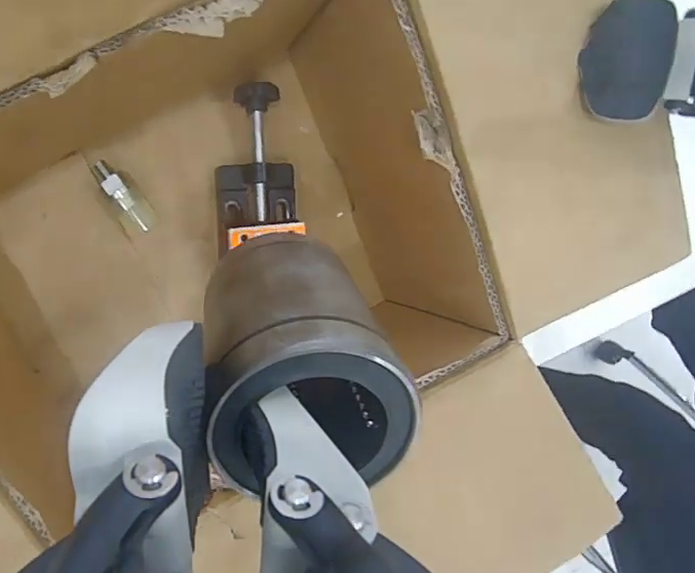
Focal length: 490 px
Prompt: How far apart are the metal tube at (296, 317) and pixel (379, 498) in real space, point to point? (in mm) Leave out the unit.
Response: 187

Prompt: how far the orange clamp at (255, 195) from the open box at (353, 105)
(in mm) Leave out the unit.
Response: 91

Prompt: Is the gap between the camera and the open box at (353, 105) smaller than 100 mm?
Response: Nope

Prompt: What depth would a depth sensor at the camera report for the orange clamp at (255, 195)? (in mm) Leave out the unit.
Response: 381

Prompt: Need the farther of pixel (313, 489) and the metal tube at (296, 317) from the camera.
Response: metal tube at (296, 317)

